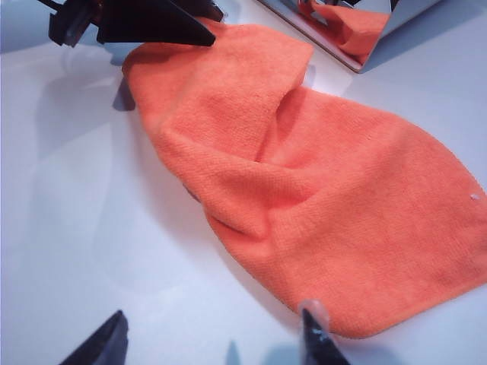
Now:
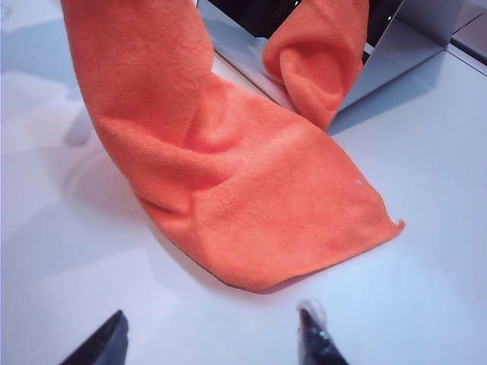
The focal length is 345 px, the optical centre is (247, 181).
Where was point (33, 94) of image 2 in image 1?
hidden
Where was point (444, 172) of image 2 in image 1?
out of view
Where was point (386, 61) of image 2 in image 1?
out of view
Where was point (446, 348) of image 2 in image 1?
out of view
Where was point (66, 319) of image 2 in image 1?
[104, 258]
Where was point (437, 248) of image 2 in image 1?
out of view
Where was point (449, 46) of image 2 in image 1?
out of view
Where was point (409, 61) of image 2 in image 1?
out of view
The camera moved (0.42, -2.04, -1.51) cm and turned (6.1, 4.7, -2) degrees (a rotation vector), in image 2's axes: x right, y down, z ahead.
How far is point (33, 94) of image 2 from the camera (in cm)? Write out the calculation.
Match in image 1: hidden, so can't triangulate
Depth by eye ≈ 32.4 cm
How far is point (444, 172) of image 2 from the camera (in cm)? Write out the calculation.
Match in image 1: out of view, so can't triangulate
Depth by eye ≈ 30.9 cm
